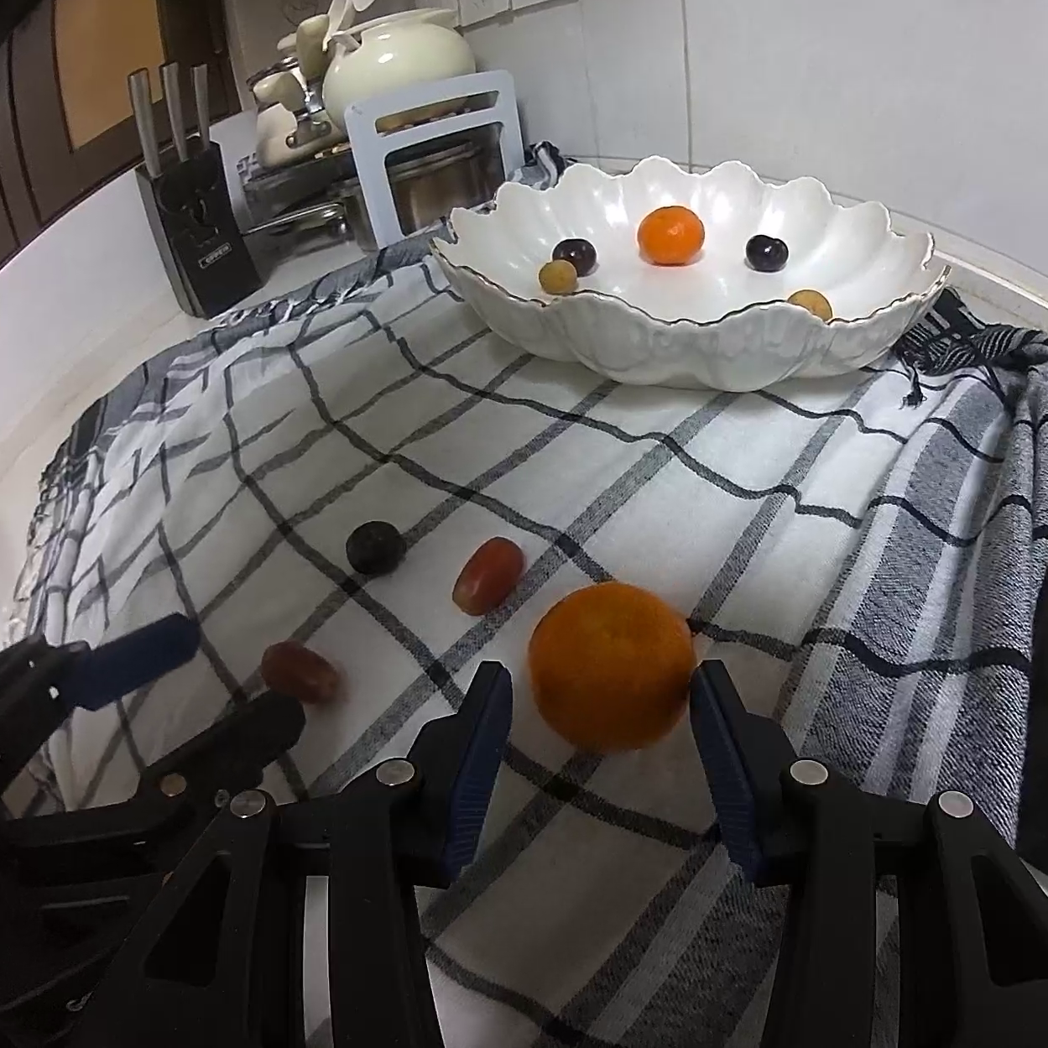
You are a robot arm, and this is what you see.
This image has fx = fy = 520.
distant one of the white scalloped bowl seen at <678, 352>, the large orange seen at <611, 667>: The white scalloped bowl.
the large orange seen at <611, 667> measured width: 1.6 inches.
